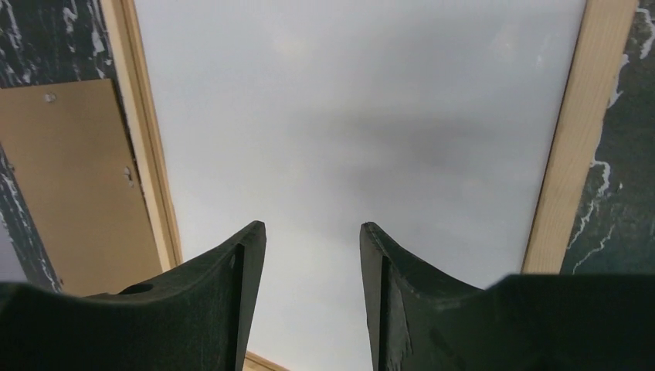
left or right of the jaws: the wood strip at pixel [585, 73] right
how far ahead along the gripper direction is the wood strip at pixel [585, 73]
Use cm. 5.3
